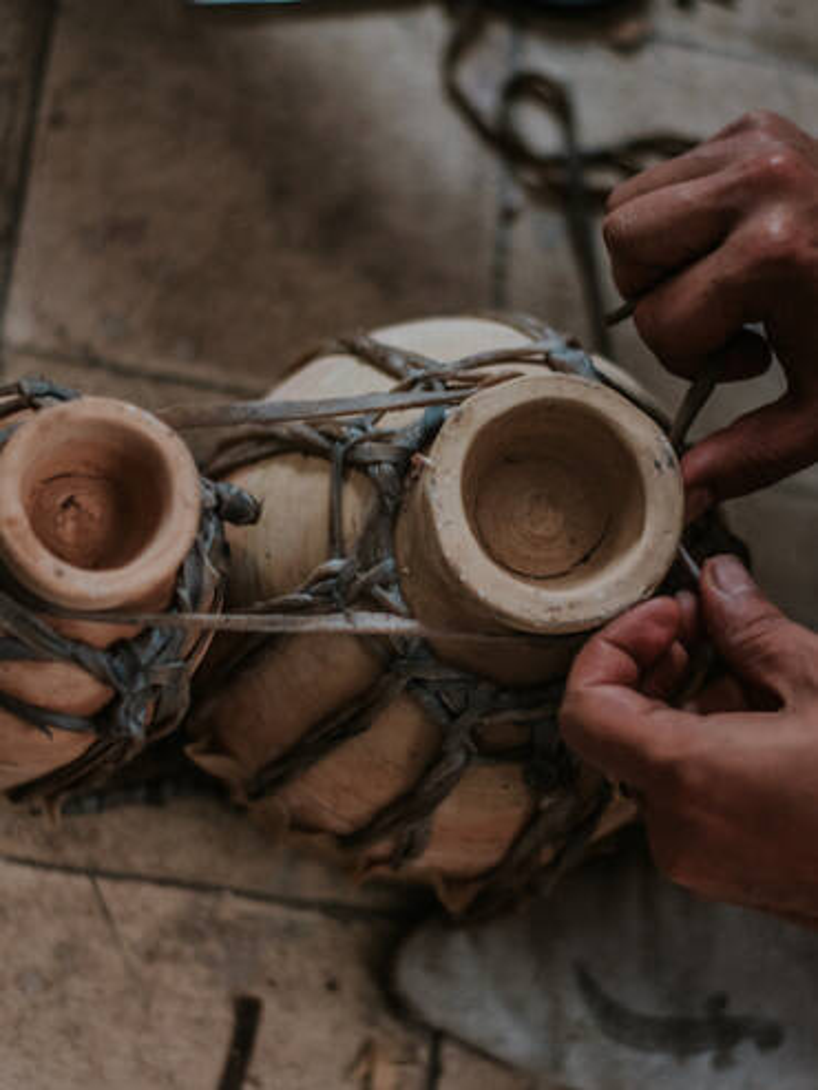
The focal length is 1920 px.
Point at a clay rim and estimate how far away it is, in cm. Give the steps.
Location: (538, 593)
Opposite edges: (438, 436), (662, 578)
Apparent size = √((662 − 438)² + (578 − 436)²) = 265 px
Physical size ≈ 8.0 cm
Distance from the camera = focal length × physical size / apparent size = 1920 × 8.0 / 265 = 58.0 cm
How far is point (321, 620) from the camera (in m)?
0.595
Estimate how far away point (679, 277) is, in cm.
62.8
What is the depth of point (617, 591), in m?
0.580
